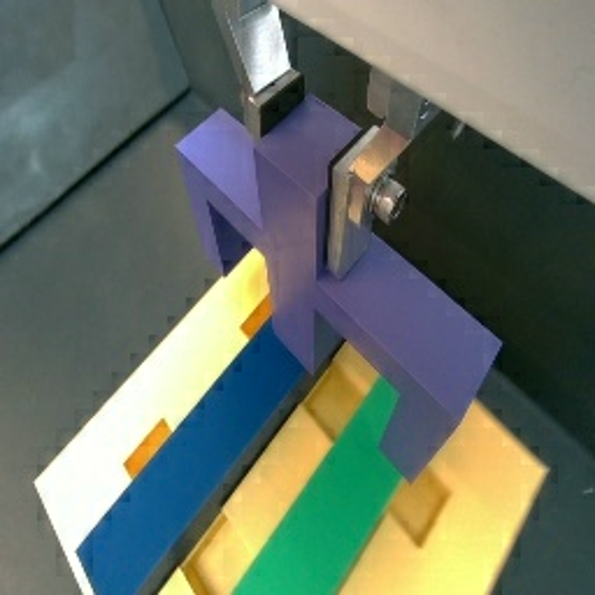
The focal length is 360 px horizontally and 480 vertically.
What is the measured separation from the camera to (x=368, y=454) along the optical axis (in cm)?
20.4

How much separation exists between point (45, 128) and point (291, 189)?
1.284 feet

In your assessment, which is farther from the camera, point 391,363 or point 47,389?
point 47,389

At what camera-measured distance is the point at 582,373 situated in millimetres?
247

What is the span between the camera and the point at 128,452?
9.36 inches

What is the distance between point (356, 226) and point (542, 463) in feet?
0.799

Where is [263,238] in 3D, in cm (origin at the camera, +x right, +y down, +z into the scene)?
(-1.2, -1.9, 16.0)

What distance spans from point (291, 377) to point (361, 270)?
95mm

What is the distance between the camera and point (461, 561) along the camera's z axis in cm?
20.4

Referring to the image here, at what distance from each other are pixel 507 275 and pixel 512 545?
14.2cm

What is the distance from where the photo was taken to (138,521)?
0.643 feet

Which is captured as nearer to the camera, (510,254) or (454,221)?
(510,254)

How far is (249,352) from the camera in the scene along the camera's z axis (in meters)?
0.231

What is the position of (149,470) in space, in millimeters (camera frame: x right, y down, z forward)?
(-81, 75, 206)

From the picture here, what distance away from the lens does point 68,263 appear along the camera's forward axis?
36.7 centimetres

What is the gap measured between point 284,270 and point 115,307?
0.246 metres

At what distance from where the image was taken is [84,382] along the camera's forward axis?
1.038 feet

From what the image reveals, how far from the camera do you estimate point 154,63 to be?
0.436 m

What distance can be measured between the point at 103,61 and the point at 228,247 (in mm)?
313

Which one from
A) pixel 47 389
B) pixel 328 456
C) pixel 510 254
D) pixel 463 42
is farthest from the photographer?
pixel 47 389

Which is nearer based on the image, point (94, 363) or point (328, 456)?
point (328, 456)

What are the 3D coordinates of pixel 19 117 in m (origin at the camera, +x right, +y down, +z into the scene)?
(-0.286, -0.142, 0.379)

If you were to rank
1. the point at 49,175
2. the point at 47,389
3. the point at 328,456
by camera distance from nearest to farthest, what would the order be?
the point at 328,456 < the point at 47,389 < the point at 49,175
